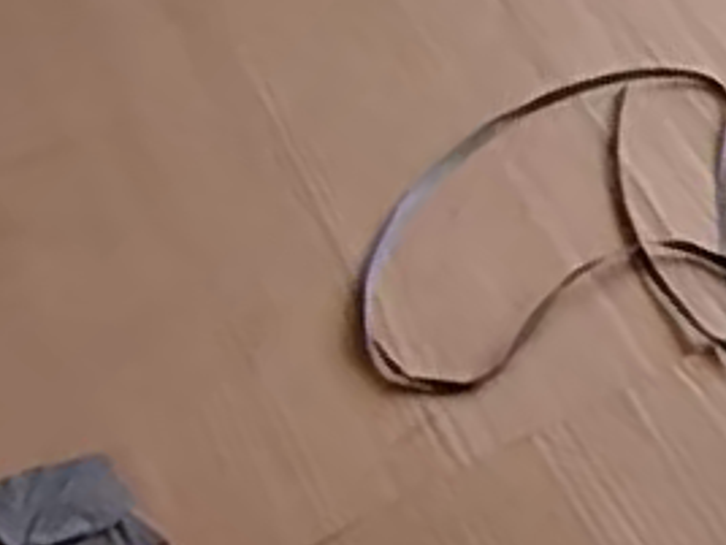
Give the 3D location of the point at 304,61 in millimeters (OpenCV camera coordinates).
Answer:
(-64, -242, 1819)

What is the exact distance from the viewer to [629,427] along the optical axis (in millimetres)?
1529

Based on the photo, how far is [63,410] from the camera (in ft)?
5.33

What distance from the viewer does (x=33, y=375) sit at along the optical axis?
1654mm

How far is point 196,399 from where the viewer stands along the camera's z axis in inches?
63.58

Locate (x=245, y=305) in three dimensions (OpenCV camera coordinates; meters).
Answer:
(-0.120, 0.033, 1.670)

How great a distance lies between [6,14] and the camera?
1.91 metres

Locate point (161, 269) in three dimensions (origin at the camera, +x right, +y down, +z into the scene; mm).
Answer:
(-211, -3, 1714)

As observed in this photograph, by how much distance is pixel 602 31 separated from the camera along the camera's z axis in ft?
5.99

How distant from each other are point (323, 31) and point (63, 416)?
0.53 m

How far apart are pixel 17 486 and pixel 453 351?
437mm

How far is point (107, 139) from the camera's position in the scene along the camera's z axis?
1.80 m

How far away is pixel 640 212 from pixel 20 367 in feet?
2.18

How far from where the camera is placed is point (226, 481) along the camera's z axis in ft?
5.08

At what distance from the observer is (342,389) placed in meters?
1.60
